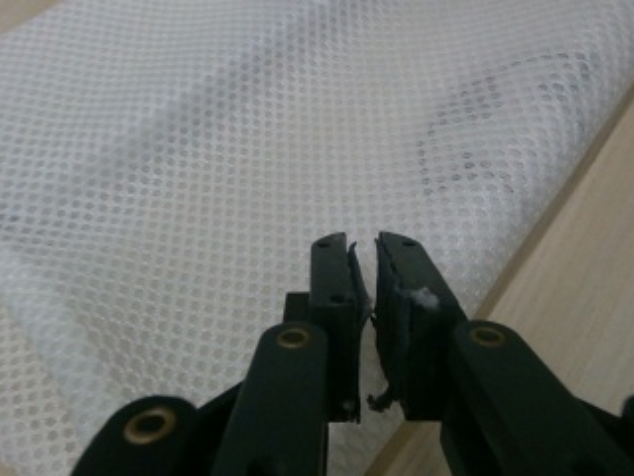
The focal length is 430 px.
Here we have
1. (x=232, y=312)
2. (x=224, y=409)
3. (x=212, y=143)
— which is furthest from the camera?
(x=212, y=143)

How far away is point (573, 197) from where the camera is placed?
0.526 ft

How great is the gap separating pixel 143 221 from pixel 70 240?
0.03m

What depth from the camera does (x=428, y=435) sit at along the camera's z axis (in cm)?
11.7

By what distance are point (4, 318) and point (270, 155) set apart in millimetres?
107

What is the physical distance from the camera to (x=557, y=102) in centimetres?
15.6

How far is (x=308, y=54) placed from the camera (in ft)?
0.62

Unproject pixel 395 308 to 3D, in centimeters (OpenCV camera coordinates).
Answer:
(1.4, 1.3, 7.8)

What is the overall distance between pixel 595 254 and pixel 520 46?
90mm

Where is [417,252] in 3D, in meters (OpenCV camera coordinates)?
(0.021, 0.003, 0.089)

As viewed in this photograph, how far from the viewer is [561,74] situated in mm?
161

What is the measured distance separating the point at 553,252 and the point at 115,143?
17.4 centimetres

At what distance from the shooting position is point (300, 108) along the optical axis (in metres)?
0.18

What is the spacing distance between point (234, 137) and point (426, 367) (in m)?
0.13

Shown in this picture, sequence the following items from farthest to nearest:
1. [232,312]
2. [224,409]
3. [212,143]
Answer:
[212,143] > [232,312] > [224,409]

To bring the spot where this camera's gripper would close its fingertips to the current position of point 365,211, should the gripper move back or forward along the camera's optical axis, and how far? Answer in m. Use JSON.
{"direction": "forward", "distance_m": 0.030}

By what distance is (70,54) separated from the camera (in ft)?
0.65

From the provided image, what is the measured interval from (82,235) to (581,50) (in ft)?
0.67

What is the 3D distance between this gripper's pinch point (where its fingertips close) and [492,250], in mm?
45

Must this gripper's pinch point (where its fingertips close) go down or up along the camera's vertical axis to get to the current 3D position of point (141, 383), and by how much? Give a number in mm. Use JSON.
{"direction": "down", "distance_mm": 34}

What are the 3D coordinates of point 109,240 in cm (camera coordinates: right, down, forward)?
(-7.6, 0.1, 15.9)

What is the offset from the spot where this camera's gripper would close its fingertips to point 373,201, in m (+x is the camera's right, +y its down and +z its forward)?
(0.006, -0.019, 0.034)

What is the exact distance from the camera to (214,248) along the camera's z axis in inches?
6.11

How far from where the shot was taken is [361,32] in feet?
0.64

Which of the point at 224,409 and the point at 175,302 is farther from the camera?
the point at 175,302

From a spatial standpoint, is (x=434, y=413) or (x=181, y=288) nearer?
(x=434, y=413)

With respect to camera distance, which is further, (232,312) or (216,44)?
(216,44)
